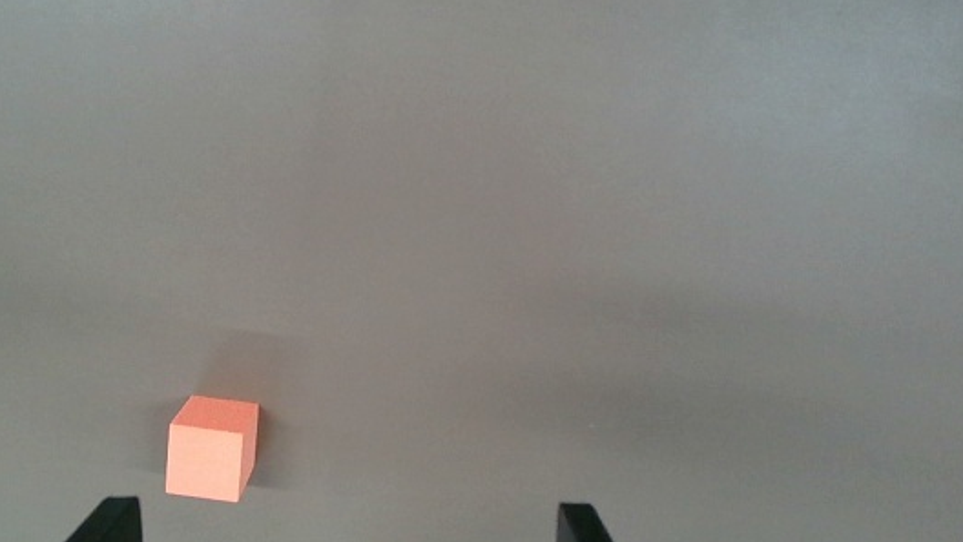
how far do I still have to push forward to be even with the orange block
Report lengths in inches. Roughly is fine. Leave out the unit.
15
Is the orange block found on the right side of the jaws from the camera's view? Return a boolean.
False
